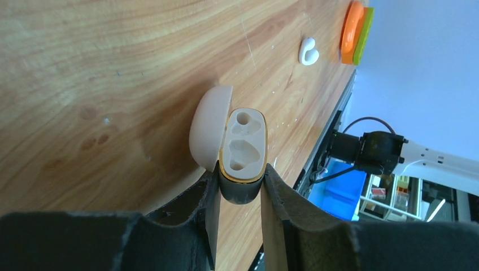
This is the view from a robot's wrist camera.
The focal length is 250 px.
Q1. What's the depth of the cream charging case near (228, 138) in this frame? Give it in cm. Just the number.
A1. 11.5

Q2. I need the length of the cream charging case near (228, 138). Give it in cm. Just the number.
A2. 5.7

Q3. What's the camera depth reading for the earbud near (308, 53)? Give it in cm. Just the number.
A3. 24.9

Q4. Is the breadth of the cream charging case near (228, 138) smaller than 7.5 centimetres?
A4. Yes.

